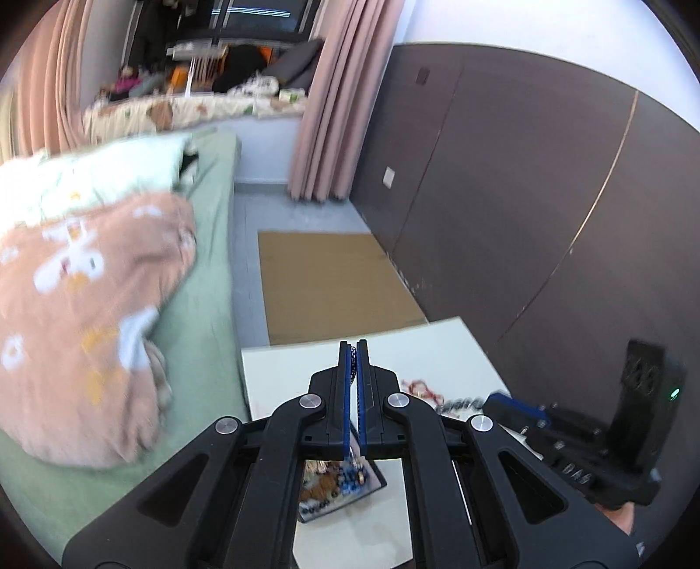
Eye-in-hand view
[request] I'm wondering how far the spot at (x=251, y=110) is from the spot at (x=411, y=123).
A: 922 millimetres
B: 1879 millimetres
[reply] A
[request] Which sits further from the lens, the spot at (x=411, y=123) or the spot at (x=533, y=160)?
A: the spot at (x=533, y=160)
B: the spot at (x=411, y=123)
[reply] B
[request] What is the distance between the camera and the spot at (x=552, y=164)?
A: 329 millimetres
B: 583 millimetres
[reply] B
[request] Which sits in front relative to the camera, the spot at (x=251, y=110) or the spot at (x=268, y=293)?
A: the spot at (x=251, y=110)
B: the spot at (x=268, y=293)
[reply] B
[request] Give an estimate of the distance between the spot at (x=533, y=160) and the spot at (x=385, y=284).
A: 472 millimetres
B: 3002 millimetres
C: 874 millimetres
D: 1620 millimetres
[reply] C
